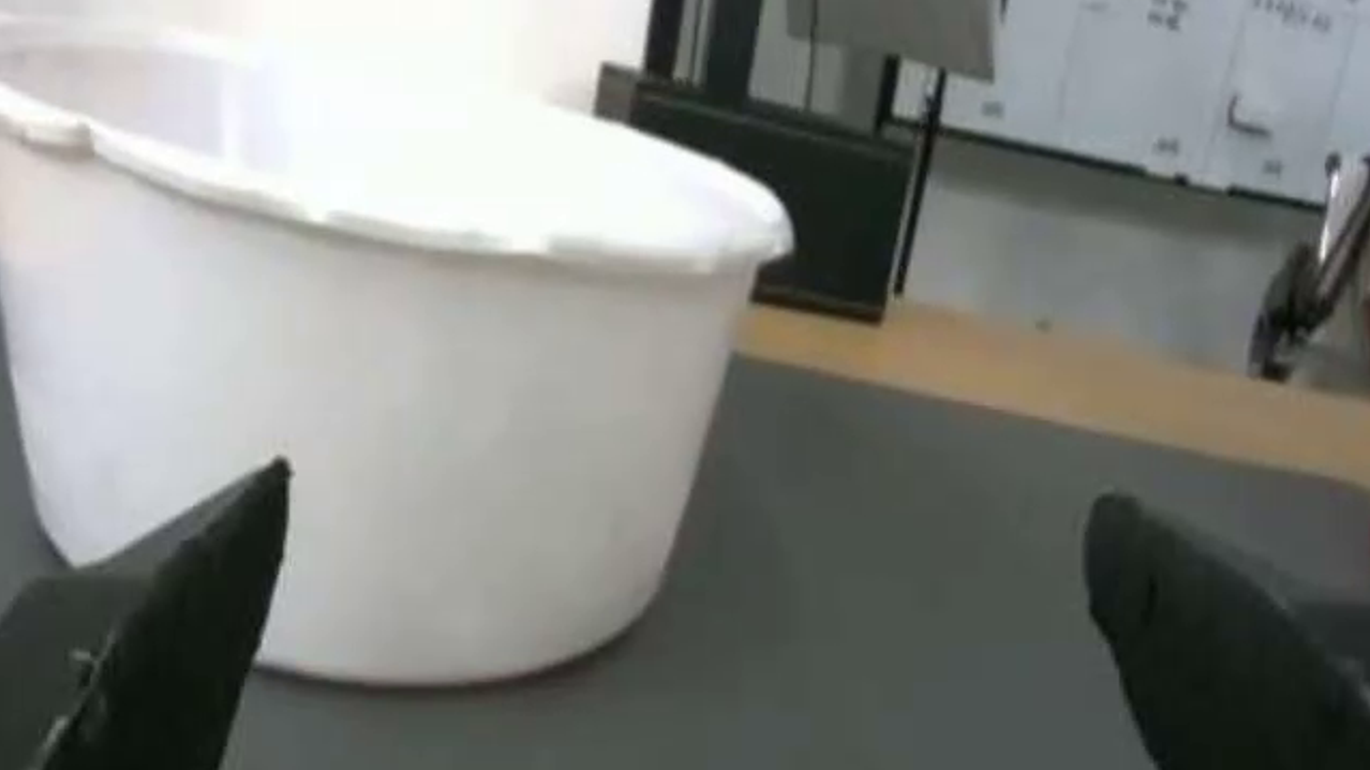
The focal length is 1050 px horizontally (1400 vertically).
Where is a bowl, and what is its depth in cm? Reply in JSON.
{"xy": [369, 344], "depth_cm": 22.2}
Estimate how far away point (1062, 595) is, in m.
0.403
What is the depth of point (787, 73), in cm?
288.3
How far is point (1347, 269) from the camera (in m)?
2.066
